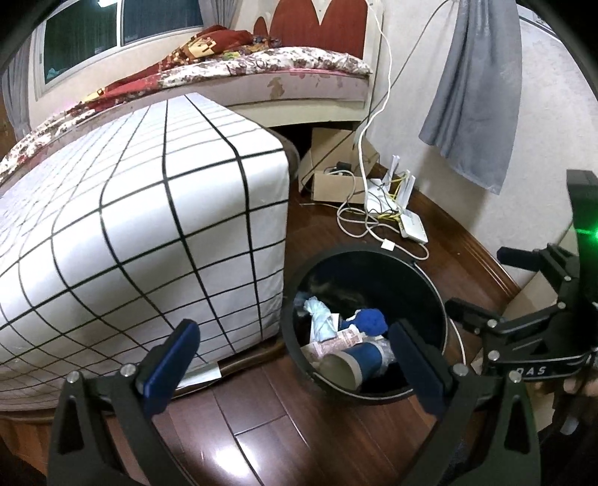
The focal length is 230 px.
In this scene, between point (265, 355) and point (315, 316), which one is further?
point (265, 355)

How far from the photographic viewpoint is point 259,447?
0.331m

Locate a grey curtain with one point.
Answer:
(482,94)

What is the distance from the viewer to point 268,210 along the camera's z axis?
0.519 ft

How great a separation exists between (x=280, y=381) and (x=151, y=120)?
535 mm

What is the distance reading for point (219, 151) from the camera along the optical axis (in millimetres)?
132

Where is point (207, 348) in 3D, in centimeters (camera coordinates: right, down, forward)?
(-10.8, 11.8, 25.9)

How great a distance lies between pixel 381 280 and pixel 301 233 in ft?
1.272

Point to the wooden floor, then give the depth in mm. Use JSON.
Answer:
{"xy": [299, 441], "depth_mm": 343}

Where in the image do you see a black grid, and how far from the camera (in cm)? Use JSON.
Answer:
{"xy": [131, 224], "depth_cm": 10.8}

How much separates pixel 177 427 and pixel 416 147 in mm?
1161

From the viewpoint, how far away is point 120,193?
107mm

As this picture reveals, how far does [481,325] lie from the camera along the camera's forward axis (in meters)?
0.107

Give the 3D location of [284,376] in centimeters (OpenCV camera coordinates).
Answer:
(-1.6, 25.7, 43.9)

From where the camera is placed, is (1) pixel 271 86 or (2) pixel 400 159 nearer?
(1) pixel 271 86

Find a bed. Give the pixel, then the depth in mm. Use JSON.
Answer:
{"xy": [280, 71], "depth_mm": 574}

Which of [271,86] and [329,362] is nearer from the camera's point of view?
[329,362]

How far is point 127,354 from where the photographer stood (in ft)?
0.605

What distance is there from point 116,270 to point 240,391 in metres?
0.403

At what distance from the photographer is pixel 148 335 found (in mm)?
182

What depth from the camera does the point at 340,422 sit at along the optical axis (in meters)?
0.372
